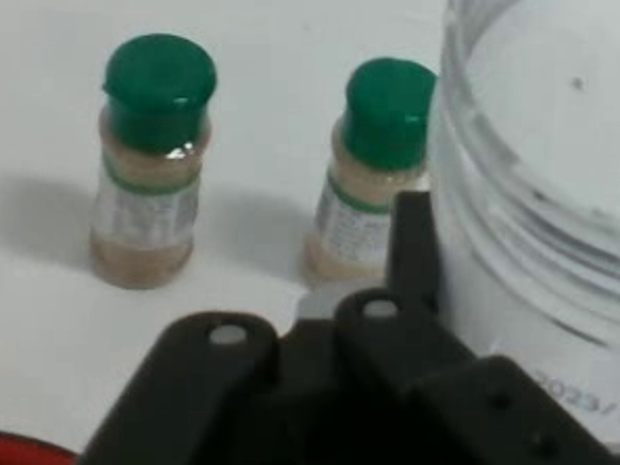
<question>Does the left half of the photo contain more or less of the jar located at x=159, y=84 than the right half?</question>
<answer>more</answer>
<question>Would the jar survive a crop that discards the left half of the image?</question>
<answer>no</answer>
